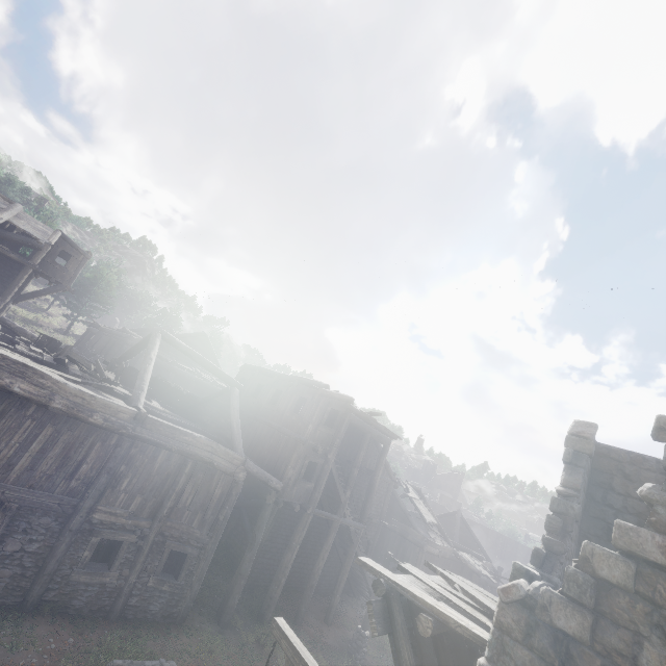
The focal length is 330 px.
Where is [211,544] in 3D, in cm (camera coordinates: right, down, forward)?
(-466, 813, 1279)

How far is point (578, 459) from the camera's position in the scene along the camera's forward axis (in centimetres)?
844

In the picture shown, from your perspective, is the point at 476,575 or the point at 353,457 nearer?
the point at 353,457

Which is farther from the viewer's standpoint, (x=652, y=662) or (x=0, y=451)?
(x=0, y=451)

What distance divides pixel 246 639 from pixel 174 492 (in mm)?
6892

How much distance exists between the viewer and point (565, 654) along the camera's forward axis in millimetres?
4344

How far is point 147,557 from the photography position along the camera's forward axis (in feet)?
37.3

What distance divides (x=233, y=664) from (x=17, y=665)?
6.69 meters

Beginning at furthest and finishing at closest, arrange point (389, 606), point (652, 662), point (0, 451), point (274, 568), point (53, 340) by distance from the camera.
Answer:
point (274, 568)
point (53, 340)
point (0, 451)
point (389, 606)
point (652, 662)

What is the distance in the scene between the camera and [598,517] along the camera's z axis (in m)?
8.81

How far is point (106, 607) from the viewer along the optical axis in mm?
10602

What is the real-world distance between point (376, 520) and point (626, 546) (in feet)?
69.6

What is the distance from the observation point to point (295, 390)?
1872 cm

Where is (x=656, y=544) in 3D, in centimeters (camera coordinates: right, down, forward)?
(421, 276, 434)

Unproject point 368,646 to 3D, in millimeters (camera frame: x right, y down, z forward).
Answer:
(1902, 16621, 17641)

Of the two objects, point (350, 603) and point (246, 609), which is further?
point (350, 603)

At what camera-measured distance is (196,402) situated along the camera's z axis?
19297 mm

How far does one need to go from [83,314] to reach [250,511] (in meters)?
34.3

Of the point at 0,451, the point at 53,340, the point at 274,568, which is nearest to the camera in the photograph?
the point at 0,451

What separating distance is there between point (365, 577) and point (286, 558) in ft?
22.9

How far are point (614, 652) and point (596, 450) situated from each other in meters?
6.76

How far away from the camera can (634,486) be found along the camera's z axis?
28.7 ft

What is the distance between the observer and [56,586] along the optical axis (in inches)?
386
